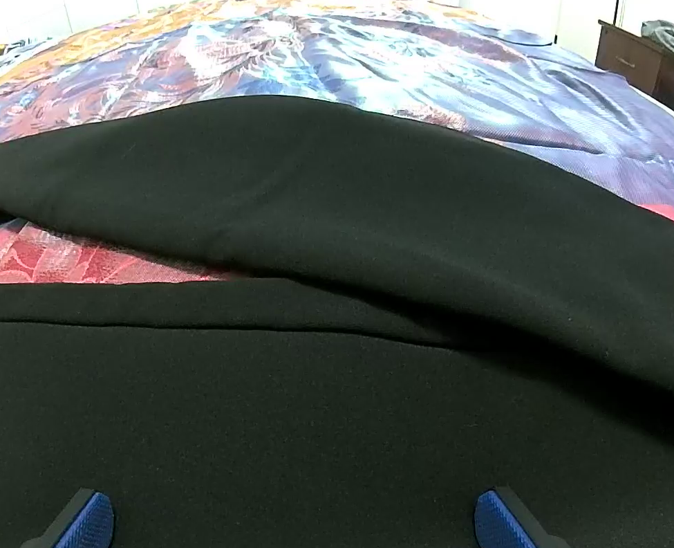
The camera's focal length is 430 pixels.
[request] Identify whichever of the bed at pixel [286, 67] and point [615, 521] lies farther from the camera.
[reply] Farther: the bed at pixel [286, 67]
[request] Using depth, how far is point [601, 137] from point [227, 145]?
[reply] ~11.4 inches
[request] depth from camera for point [587, 408]
[reply] Roughly 4.7 inches.
